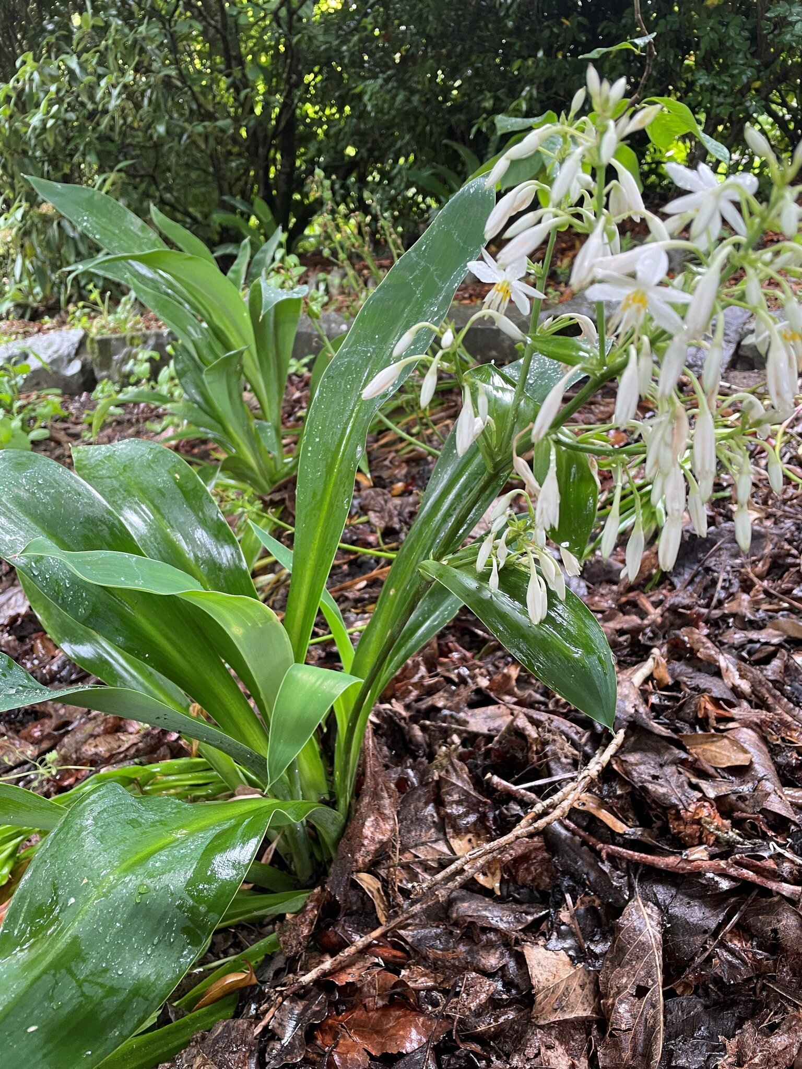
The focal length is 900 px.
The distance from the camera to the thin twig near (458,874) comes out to 64.1 cm.
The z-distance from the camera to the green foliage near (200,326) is 122.6 cm.
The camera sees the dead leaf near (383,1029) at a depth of 58.1 cm.
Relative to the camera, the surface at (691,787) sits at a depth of 67.3 cm.
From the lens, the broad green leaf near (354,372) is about 67.7 cm away.
